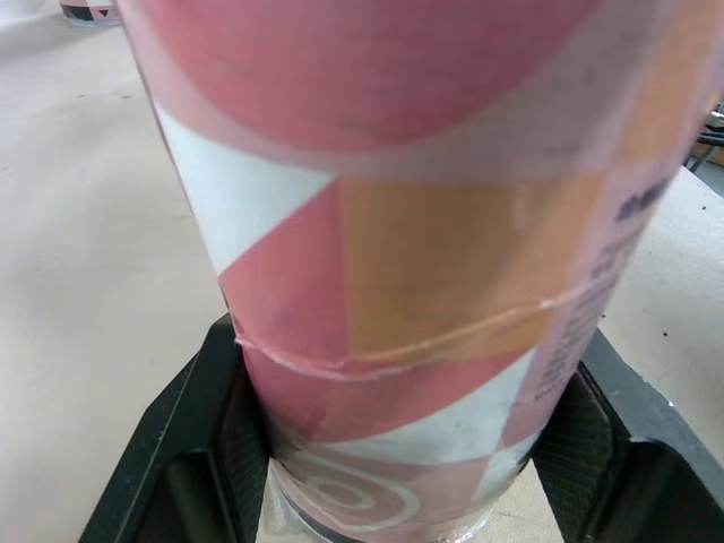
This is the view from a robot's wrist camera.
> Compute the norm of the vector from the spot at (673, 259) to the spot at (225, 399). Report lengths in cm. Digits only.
15.8
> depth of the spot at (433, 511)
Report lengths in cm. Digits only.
6.8
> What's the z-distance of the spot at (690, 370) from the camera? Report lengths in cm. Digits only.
12.1
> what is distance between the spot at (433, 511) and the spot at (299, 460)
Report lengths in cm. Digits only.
2.2
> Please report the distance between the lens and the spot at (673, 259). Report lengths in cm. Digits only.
15.3
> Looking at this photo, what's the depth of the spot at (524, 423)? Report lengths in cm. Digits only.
6.1
